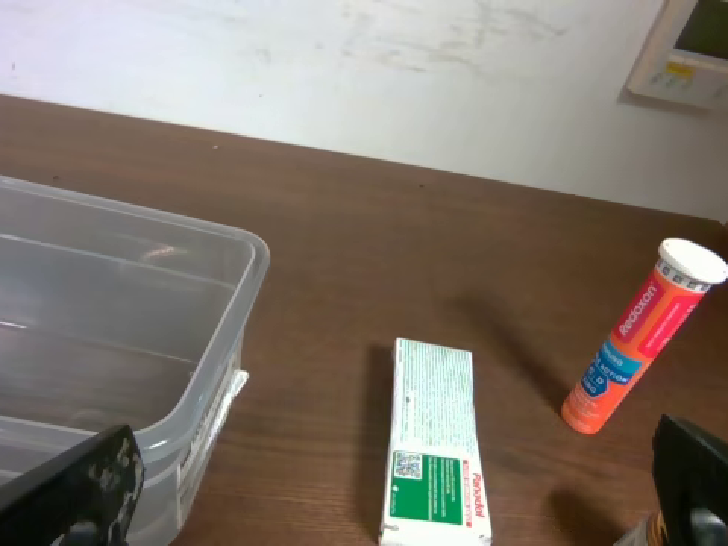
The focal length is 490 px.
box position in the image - <436, 440>
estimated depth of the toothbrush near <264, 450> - No toothbrush in view
